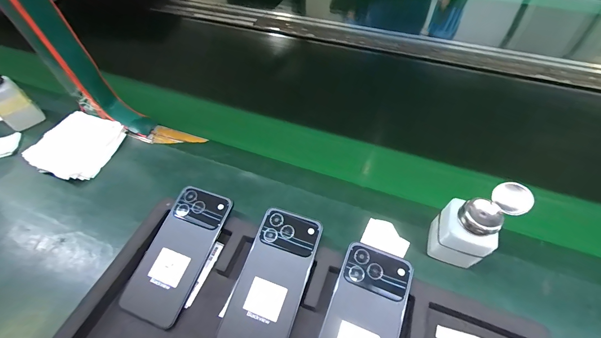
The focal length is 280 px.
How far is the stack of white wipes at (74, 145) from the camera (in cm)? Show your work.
Edge pixels: (41, 172), (106, 119)
True size parallel to the image plane: about 14.0 cm
Apparent size = sqrt((106 - 41)^2 + (172 - 119)^2) = 84 px
Distance from the camera = focal length * true size / apparent size = 280 * 14.0 / 84 = 46.7 cm
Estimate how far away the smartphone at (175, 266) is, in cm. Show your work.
Edge pixels: (210, 192), (142, 319)
True size parallel to the image plane: about 17.7 cm
Apparent size = sqrt((210 - 142)^2 + (319 - 192)^2) = 144 px
Distance from the camera = focal length * true size / apparent size = 280 * 17.7 / 144 = 34.4 cm
